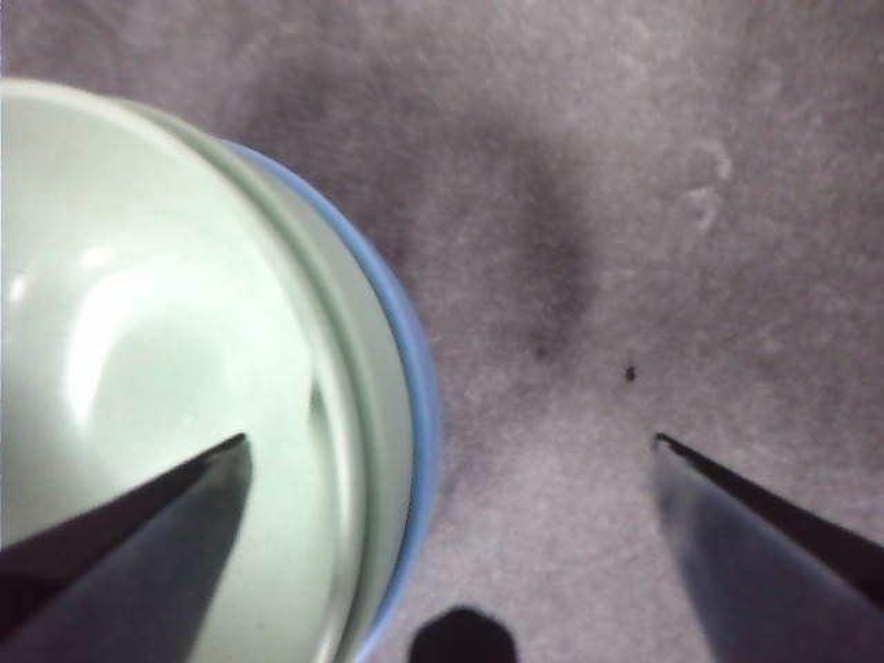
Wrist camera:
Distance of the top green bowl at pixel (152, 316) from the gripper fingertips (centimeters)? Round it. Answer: 9 centimetres
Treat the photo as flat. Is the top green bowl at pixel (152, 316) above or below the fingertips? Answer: above
